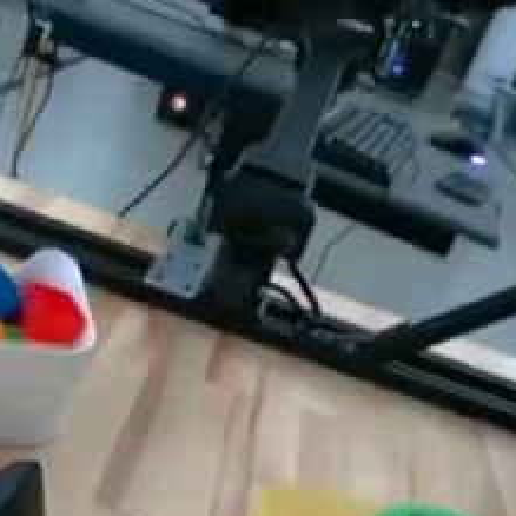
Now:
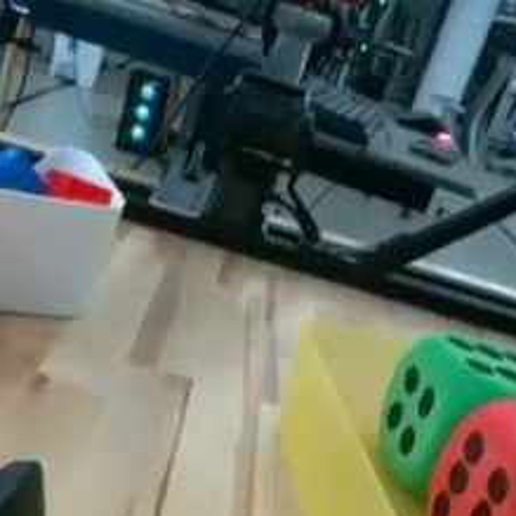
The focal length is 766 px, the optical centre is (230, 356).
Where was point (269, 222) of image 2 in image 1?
[268, 299]
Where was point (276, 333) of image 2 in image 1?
[256, 447]
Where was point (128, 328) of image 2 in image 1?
[98, 455]
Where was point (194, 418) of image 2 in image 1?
out of view
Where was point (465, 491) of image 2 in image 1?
out of view
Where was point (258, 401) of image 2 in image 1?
out of view
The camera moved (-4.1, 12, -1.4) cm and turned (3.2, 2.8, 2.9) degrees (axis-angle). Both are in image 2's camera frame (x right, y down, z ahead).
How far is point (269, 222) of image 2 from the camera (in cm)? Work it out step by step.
In image 1: (268, 299)
Lens distortion: small
Without the rotation = (268, 299) rotated by (-3.2, -2.8, -2.9) degrees = (229, 341)
Disparity in y = 341 - 222 = 119 px
Pixels from centre = 341 - 356 = -15 px
Depth = (focal length × move down - pixels from centre × move ahead) / disparity = (766 × 12 - (-15) × (-1.4)) / 119 = (9192 - 21) / 119 = 9171 / 119 = 77.1 cm
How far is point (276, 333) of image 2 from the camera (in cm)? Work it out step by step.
In image 1: (256, 447)
Lens distortion: small
Without the rotation = (256, 447) rotated by (-3.2, -2.8, -2.9) degrees = (224, 490)
Disparity in y = 490 - 333 = 157 px
Pixels from centre = 490 - 356 = 134 px
Depth = (focal length × move down - pixels from centre × move ahead) / disparity = (766 × 12 - 134 × (-1.4)) / 157 = (9192 - (-187.6)) / 157 = 9379.6 / 157 = 59.7 cm
